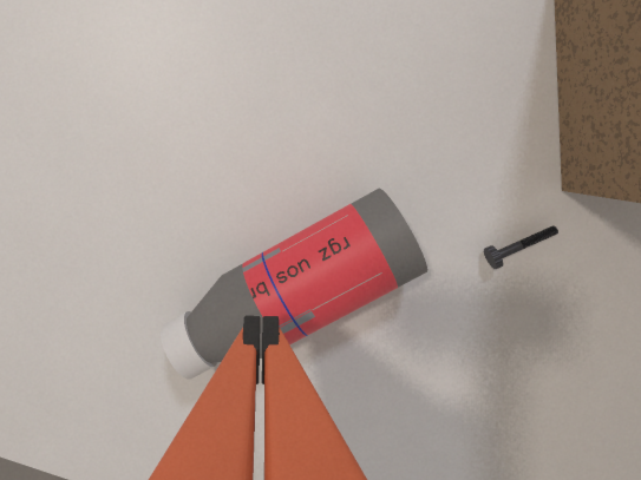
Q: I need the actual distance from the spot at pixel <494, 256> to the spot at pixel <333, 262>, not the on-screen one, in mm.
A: 91
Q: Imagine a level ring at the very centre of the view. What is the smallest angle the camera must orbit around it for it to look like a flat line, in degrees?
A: 77
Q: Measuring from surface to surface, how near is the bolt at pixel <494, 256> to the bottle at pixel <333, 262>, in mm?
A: 39
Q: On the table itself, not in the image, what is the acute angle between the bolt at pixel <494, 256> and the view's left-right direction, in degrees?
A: 24
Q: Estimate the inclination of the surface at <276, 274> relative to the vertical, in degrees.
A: 49
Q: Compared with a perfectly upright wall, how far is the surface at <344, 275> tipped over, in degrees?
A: 87
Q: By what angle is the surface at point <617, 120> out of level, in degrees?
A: 90
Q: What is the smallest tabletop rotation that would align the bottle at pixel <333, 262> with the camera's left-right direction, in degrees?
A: 28
